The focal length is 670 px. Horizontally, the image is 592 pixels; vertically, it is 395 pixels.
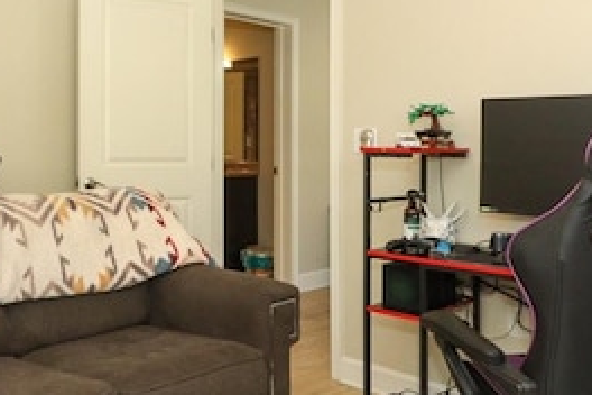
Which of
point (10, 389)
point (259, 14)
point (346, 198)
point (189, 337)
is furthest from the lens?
point (259, 14)

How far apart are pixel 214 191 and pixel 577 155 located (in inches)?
83.2

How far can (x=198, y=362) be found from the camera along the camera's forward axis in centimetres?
220

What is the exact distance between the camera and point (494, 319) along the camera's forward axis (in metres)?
3.22

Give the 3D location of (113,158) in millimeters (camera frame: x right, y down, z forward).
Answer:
(-1037, -222, 3672)

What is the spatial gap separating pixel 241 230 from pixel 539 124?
11.5 ft

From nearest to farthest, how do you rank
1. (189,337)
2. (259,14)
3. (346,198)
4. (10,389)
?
1. (10,389)
2. (189,337)
3. (346,198)
4. (259,14)

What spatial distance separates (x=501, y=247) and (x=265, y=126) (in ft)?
11.0

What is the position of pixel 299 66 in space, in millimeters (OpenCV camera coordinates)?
(1, -1082, 5543)

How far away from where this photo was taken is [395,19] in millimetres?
3374

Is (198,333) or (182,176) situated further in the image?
(182,176)

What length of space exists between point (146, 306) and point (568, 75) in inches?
76.0

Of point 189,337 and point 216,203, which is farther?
point 216,203

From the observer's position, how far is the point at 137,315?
2679 millimetres

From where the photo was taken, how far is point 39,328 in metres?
2.31

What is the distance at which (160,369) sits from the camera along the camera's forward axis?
6.90 feet

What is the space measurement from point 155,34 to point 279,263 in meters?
2.53

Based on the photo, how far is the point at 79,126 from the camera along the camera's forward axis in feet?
11.7

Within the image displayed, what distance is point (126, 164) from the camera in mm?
3736

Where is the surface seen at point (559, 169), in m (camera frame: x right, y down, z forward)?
(0.95, -0.12, 2.79)

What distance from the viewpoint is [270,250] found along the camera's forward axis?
6.08m

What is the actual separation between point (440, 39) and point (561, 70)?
0.54m

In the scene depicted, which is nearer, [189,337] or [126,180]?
[189,337]
